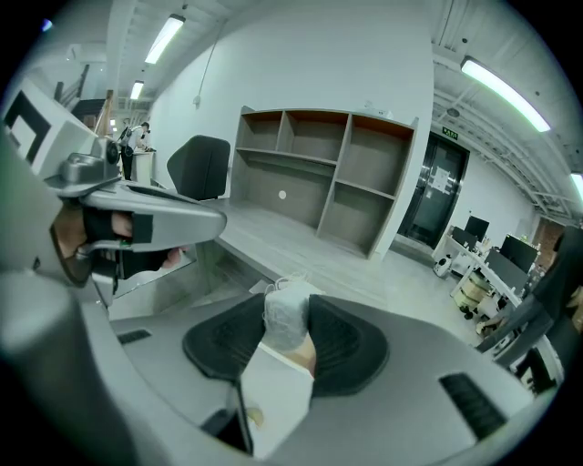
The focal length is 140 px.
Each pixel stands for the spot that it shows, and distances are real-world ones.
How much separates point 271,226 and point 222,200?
44.6 cm

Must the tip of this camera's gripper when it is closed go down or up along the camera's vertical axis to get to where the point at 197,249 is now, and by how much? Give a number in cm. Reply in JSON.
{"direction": "down", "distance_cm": 7.4}

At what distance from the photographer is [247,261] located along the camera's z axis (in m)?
0.42

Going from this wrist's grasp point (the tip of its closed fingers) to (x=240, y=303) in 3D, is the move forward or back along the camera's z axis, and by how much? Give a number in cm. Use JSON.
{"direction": "back", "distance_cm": 2.4}

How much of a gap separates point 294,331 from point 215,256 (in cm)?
95.0

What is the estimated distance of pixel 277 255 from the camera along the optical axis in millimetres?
451

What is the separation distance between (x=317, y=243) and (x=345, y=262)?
0.479 feet

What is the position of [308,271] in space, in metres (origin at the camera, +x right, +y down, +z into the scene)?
(0.057, 0.130, 0.406)

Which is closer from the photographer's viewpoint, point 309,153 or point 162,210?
point 162,210

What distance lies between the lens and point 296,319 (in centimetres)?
10.4

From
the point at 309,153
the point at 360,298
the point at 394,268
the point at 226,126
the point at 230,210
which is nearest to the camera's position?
the point at 360,298

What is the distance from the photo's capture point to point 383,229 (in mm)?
491

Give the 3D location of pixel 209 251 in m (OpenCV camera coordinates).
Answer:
(-0.534, 0.149, 0.824)

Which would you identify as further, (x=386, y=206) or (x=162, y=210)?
(x=386, y=206)

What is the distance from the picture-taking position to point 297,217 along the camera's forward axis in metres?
0.80

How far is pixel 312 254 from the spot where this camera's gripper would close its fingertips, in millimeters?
405

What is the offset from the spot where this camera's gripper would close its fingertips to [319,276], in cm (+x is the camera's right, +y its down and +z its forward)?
(9.6, 8.9, 28.9)

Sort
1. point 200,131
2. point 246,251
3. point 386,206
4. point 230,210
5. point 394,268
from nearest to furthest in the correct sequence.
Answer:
point 246,251
point 386,206
point 230,210
point 200,131
point 394,268

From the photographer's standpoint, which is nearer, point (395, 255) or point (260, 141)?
point (260, 141)

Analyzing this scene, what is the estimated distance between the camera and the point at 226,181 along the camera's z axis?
3.141 ft

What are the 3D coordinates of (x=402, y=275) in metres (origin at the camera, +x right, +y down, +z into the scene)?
(1.732, 0.714, 1.704)

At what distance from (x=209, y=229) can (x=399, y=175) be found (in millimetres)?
704

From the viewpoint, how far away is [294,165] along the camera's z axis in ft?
2.32

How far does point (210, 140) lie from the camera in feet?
2.17

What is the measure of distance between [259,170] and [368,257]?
79.8 centimetres

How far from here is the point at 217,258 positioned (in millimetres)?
907

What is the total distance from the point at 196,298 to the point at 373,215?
1299 mm
